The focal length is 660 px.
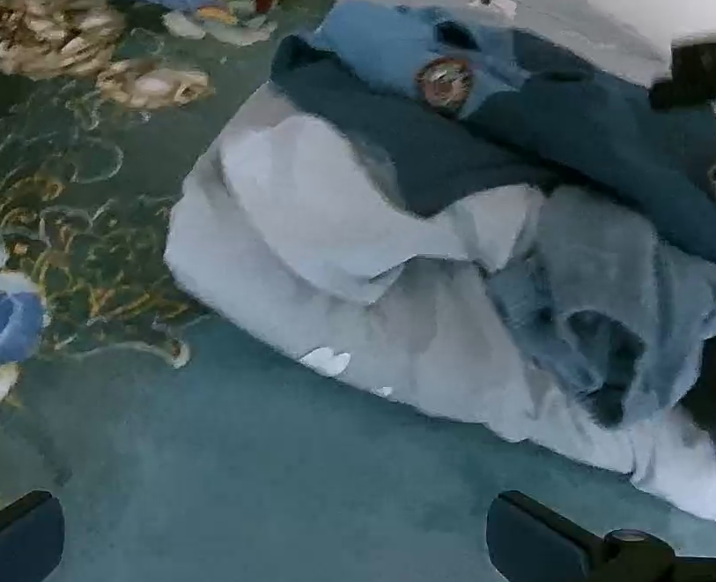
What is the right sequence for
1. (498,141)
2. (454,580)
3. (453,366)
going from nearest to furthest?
(454,580), (453,366), (498,141)

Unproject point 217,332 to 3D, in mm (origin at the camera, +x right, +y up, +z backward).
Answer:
(-91, -26, -422)

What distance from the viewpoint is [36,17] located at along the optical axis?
2.122 feet

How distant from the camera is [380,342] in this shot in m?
0.389

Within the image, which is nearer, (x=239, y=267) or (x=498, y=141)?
(x=239, y=267)

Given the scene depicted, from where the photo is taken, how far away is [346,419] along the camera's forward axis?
0.404m

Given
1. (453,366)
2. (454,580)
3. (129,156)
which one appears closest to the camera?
(454,580)

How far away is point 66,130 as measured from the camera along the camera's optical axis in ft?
1.730

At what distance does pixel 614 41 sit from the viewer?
1.015 metres

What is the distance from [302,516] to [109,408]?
0.129 metres

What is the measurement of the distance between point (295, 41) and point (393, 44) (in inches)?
4.08

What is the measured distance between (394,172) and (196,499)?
0.241 meters

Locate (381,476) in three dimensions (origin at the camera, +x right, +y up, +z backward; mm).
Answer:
(15, -110, -382)

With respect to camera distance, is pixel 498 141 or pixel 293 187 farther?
pixel 498 141

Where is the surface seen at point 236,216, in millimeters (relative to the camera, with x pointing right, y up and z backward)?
(-70, 44, -377)

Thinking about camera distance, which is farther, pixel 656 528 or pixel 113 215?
pixel 113 215

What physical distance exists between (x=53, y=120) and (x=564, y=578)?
0.566 meters

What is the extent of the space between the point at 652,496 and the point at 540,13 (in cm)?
83.4

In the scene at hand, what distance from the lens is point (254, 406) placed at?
391mm

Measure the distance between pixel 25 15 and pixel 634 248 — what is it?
2.213 ft

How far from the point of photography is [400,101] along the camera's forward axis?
20.01 inches

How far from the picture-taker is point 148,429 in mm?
360

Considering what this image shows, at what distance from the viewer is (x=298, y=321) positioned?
0.381m
